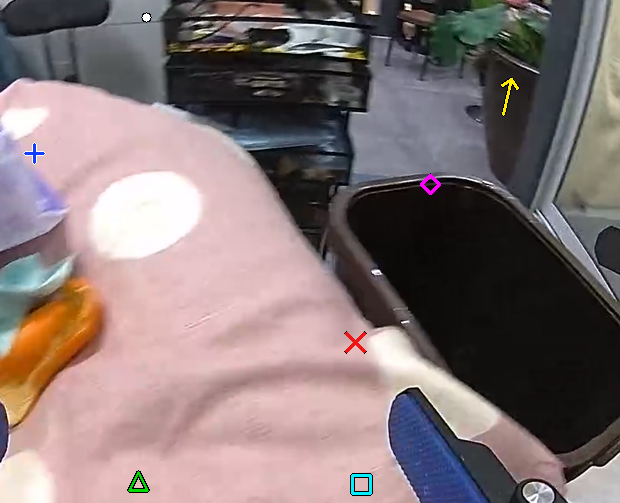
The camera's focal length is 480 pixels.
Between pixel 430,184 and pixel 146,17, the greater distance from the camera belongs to pixel 146,17.
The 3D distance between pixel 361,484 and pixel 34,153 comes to 29.5 cm.
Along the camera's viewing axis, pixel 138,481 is 14.3 cm out.
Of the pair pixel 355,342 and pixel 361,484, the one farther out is pixel 355,342.
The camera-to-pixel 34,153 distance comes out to 29.0 cm.
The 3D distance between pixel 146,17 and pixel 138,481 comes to 132.7 cm.
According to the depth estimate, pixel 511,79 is 181.8 cm from the camera.
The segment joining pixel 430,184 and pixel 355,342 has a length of 29.3 cm.
